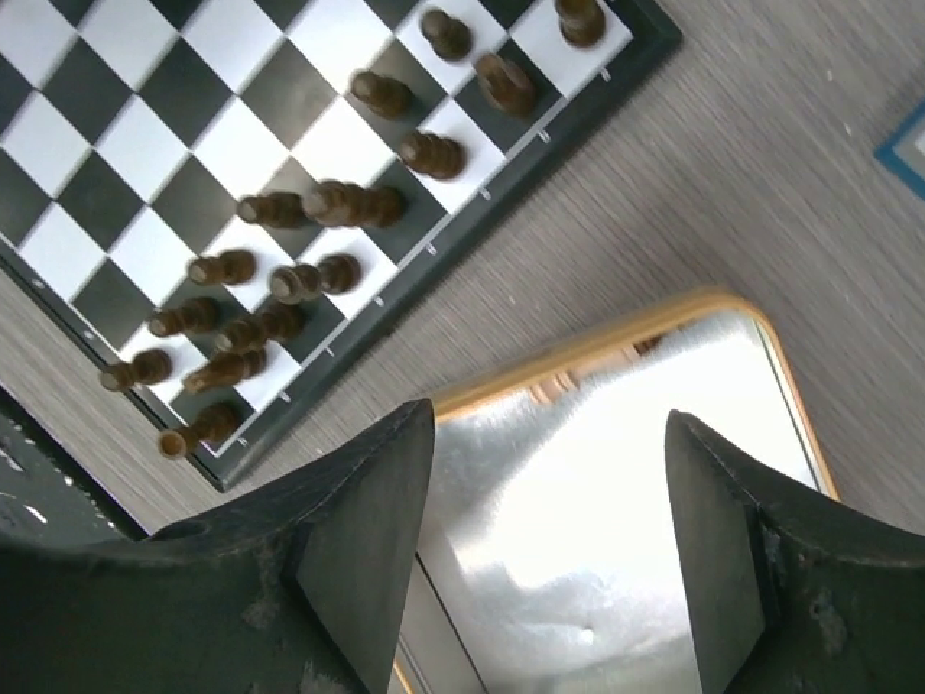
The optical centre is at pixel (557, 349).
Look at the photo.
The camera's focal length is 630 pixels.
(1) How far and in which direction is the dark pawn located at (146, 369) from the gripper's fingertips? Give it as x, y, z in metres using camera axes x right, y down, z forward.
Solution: (-0.176, -0.008, 0.120)
